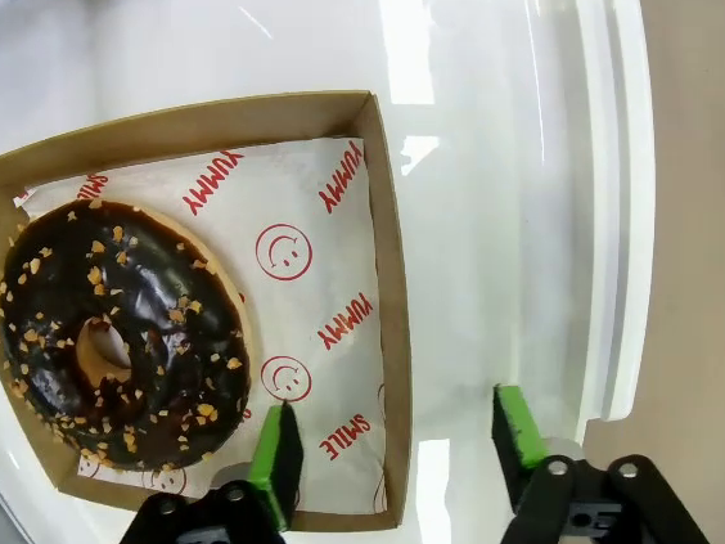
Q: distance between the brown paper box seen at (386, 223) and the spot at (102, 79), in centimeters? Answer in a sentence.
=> The spot at (102, 79) lies at a distance from the brown paper box seen at (386, 223) of about 10.0 centimeters.
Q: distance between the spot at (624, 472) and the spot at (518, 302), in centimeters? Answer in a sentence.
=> The spot at (518, 302) lies at a distance from the spot at (624, 472) of about 6.4 centimeters.
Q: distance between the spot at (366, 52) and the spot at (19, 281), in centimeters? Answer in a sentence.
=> The spot at (19, 281) lies at a distance from the spot at (366, 52) of about 12.5 centimeters.
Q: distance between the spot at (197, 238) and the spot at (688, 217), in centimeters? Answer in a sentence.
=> The spot at (688, 217) lies at a distance from the spot at (197, 238) of about 16.4 centimeters.
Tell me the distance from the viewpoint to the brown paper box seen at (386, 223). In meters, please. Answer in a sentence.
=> The distance between the lens and the brown paper box seen at (386, 223) is 0.121 meters.
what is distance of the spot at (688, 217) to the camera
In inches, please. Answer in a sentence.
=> Along the camera's viewing axis, the spot at (688, 217) is 5.4 inches out.
